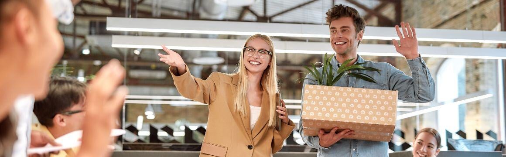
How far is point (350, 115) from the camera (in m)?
2.021
